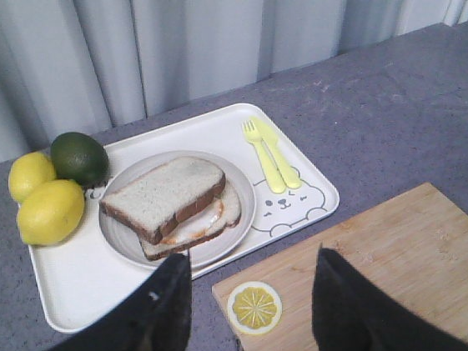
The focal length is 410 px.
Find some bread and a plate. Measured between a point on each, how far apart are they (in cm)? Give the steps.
Bread: pixel (168, 195), depth ≈ 48.6 cm
Plate: pixel (119, 237), depth ≈ 50.0 cm
Difference in the image plane ≈ 8.0 cm
Depth difference = 50.0 - 48.6 = 1.4 cm
Total distance = √(difference in the image plane² + depth difference²) = √(8.0² + 1.4²) = 8.1 cm
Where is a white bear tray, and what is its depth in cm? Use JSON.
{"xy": [83, 277], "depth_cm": 47.0}
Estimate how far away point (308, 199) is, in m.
0.552
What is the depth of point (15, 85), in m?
0.586
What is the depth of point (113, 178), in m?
0.538
